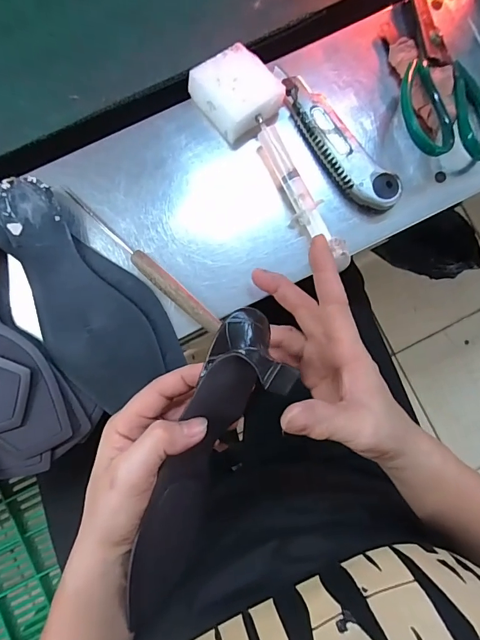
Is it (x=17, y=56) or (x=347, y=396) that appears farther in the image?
(x=17, y=56)

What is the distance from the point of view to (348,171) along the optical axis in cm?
35.0

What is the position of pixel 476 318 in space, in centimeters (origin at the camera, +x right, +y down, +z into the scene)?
(71.9, -0.4, 121.0)

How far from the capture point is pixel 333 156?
353 millimetres

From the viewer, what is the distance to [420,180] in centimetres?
37.6

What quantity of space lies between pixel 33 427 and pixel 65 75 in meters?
0.334

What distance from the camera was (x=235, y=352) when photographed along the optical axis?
0.257 m

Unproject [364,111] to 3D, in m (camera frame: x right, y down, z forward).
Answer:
(0.119, -0.198, 0.378)

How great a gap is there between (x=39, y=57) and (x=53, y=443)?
365 millimetres

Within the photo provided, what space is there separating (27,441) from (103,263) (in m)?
0.160

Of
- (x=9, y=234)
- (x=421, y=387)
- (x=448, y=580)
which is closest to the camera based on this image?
(x=448, y=580)

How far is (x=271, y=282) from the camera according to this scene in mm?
313

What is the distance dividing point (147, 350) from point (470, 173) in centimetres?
34.4

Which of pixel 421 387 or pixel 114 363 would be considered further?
pixel 421 387

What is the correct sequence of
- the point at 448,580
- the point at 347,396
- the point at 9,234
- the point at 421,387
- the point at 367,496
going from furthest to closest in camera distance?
the point at 421,387
the point at 367,496
the point at 9,234
the point at 347,396
the point at 448,580

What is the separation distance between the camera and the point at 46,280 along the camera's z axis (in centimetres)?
32.8

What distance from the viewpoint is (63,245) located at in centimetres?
33.1

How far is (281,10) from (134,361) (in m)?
0.378

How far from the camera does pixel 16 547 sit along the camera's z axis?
56.1 centimetres

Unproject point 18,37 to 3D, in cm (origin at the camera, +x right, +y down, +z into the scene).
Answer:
(-21.8, -27.7, 39.0)

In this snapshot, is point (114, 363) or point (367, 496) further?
point (367, 496)

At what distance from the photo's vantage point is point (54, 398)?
0.330 metres

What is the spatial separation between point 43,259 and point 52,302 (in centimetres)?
3.6
